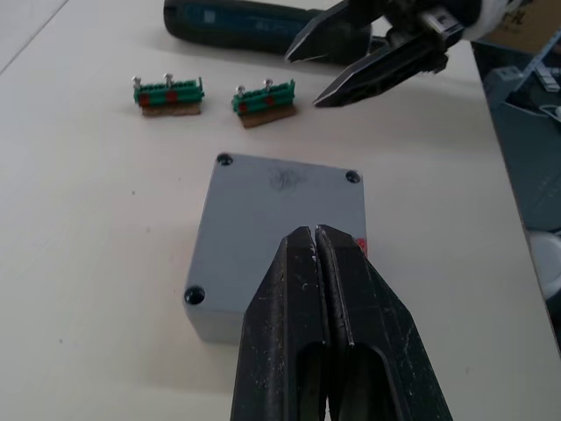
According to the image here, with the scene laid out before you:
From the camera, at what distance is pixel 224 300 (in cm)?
12.7

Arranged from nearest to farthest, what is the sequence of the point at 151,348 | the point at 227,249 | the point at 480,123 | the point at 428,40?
1. the point at 227,249
2. the point at 151,348
3. the point at 428,40
4. the point at 480,123

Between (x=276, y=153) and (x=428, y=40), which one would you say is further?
(x=276, y=153)

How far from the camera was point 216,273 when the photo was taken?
5.21 inches

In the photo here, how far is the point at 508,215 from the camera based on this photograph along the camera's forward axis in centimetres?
23.9

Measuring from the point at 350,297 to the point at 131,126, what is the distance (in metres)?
0.23

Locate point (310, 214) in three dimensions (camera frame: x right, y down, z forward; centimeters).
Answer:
(1.3, 0.2, 15.0)

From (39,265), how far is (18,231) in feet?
0.09

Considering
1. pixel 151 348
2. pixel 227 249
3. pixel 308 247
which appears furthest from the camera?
pixel 151 348

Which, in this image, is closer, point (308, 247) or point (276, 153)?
point (308, 247)

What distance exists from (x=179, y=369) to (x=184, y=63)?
23.2 centimetres

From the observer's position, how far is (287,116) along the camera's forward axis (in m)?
0.26

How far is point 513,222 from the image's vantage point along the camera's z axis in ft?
0.78

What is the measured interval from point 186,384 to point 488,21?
0.25 meters

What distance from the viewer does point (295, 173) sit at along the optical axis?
162 millimetres

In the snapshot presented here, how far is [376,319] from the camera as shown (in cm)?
6.1

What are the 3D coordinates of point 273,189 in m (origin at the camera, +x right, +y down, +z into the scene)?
(-0.004, -0.009, 0.155)

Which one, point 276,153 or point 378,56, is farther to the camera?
point 276,153

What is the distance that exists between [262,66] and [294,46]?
5.1 cm

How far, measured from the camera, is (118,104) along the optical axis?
0.25 meters

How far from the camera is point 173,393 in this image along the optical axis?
157mm

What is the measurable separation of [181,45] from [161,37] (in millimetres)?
20

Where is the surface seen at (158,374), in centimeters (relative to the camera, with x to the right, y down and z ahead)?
(-5.8, 7.8, 16.0)
